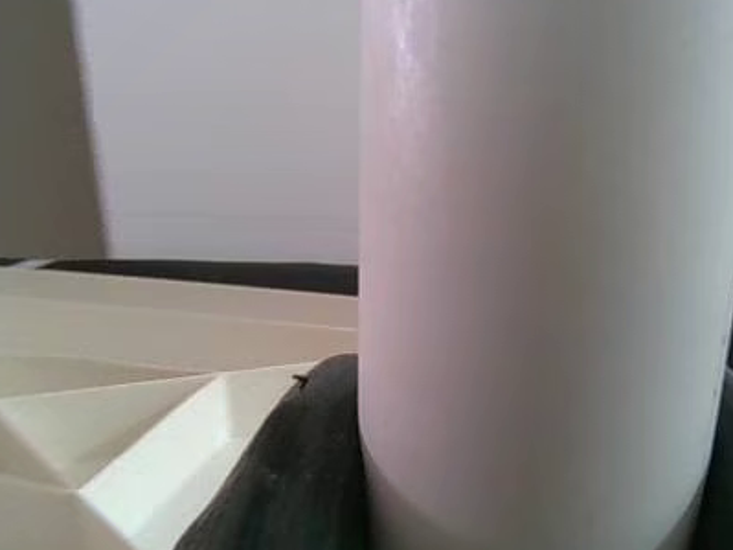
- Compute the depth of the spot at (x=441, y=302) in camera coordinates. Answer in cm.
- About 6.0 cm from the camera.
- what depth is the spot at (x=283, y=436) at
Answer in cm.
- Close to 7.1 cm.
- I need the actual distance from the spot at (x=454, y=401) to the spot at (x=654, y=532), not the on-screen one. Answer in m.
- Just about 0.022 m.
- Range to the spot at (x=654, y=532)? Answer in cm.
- The spot at (x=654, y=532) sits about 6.2 cm away.
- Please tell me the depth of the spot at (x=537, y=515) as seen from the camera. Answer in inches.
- Roughly 2.4 in from the viewpoint.
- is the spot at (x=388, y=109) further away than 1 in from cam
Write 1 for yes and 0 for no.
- 1
